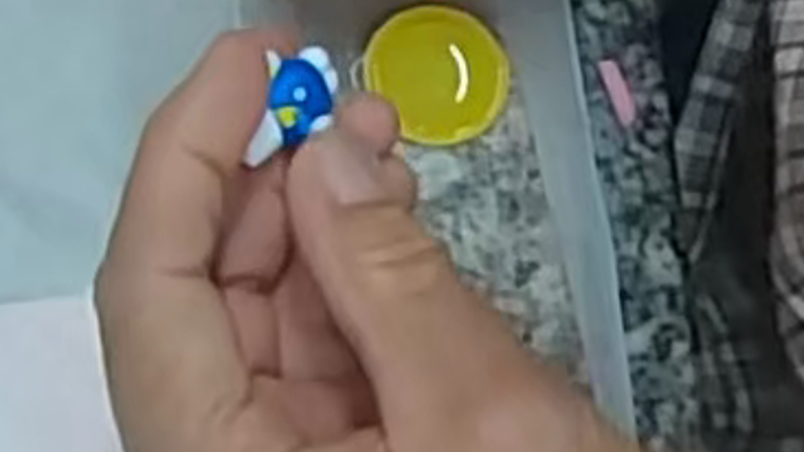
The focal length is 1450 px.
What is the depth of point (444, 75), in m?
0.295
